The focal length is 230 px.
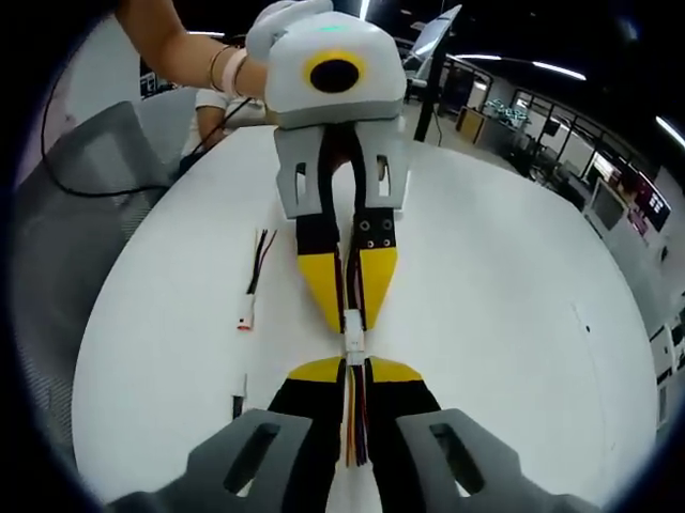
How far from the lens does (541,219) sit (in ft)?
1.11

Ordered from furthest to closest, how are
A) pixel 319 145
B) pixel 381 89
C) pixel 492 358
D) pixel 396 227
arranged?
1. pixel 396 227
2. pixel 492 358
3. pixel 319 145
4. pixel 381 89

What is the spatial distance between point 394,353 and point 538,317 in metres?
0.17

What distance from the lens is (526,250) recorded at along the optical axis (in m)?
0.25

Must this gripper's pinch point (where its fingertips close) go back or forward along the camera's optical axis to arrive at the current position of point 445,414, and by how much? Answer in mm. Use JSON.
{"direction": "back", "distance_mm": 74}

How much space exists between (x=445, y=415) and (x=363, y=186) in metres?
0.12

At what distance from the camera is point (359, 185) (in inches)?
5.09

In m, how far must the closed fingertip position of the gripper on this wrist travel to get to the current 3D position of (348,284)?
0.04

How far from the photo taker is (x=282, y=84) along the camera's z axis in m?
0.08

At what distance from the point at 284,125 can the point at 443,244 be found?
188mm

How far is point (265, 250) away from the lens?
185mm

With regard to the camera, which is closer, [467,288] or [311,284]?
[311,284]

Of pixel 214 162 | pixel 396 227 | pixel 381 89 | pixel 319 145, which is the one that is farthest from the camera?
pixel 214 162

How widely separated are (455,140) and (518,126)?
1.91 meters

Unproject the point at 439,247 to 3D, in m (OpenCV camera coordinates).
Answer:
(0.091, -0.013, 0.220)

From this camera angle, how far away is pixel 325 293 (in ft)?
0.40

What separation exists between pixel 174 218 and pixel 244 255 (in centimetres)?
11.9

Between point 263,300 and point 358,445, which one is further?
point 263,300

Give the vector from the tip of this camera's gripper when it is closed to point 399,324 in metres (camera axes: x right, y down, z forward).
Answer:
(0.024, -0.008, 0.029)

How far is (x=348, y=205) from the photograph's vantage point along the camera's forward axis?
24.5cm

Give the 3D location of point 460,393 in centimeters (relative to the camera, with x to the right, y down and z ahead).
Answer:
(7.6, 9.3, 12.3)

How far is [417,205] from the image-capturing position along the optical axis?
26.8 cm

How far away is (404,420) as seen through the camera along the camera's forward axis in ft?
0.18

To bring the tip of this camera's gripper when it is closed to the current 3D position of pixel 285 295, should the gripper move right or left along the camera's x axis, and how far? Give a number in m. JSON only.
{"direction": "left", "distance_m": 0.059}

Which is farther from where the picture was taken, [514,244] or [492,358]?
[514,244]

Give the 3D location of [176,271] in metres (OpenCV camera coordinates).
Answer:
(-0.153, 0.011, 0.155)

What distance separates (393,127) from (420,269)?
4.88 inches
